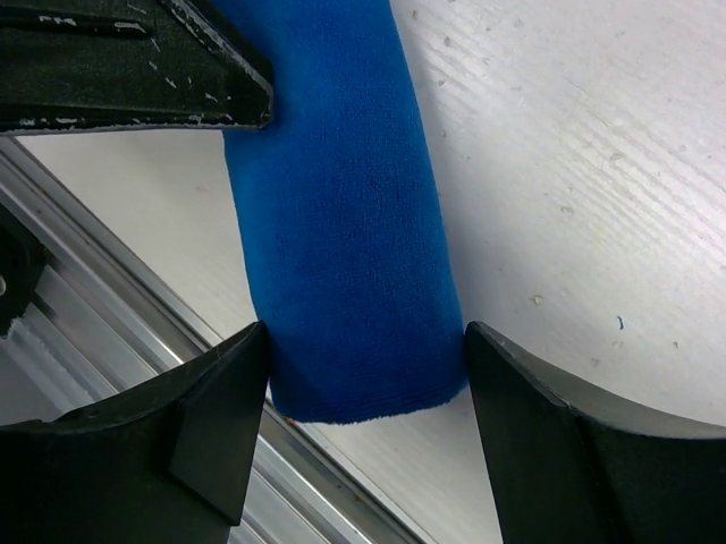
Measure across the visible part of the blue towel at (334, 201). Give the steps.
Real span ≈ 6.5 cm
Endpoints: (239, 220), (434, 182)
Apparent span = √((434 - 239)² + (220 - 182)²) = 199 px
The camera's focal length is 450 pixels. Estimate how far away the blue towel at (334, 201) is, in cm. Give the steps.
Distance = focal length · real span / apparent span = 450 · 6.5 / 199 = 14.7 cm
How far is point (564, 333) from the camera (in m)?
0.174
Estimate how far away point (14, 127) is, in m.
0.107
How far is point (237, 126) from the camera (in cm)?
12.7
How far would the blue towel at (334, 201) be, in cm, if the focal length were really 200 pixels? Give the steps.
Distance = focal length · real span / apparent span = 200 · 6.5 / 199 = 6.5 cm
